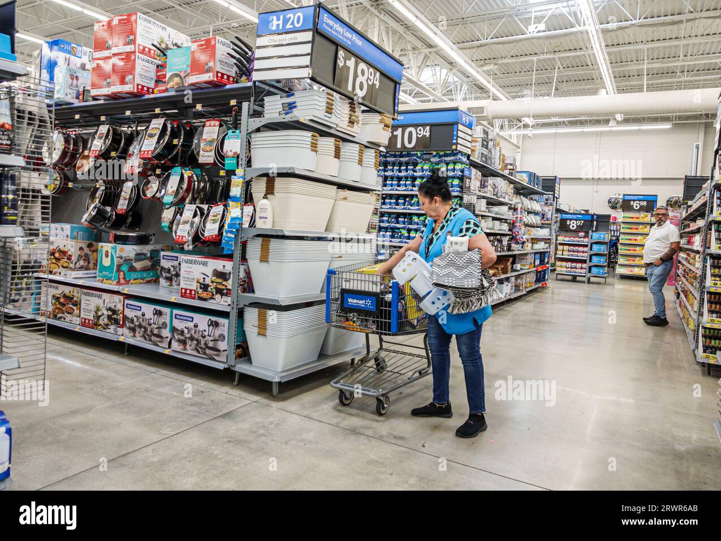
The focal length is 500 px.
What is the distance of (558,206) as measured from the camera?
1533 cm

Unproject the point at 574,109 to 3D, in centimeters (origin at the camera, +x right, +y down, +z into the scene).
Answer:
(602, -453, 1404)

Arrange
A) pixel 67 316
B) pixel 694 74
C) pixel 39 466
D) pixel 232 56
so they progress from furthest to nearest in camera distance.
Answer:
pixel 694 74 → pixel 67 316 → pixel 232 56 → pixel 39 466

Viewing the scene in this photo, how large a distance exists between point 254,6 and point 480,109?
6.98 meters

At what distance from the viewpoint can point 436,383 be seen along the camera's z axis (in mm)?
3393

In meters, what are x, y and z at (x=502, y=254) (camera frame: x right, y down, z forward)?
(2.38, -0.27, 8.34)

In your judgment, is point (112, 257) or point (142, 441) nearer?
point (142, 441)

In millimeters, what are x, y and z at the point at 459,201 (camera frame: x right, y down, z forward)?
(1318, -915, 6630)

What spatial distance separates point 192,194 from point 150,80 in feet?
3.95

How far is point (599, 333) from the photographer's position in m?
6.74

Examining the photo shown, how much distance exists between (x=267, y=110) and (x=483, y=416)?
265 centimetres

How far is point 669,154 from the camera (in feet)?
68.0

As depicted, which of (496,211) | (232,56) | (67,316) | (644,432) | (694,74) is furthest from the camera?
(694,74)

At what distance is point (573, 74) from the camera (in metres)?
16.7

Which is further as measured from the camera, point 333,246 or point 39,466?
point 333,246

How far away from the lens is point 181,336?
4.06 meters

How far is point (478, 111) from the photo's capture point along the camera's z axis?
48.7ft

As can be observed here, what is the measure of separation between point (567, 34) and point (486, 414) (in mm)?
11558

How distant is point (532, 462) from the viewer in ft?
9.21

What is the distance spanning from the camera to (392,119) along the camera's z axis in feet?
14.9

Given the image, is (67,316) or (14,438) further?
(67,316)

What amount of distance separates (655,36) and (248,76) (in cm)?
1352

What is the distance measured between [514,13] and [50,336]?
1167 cm
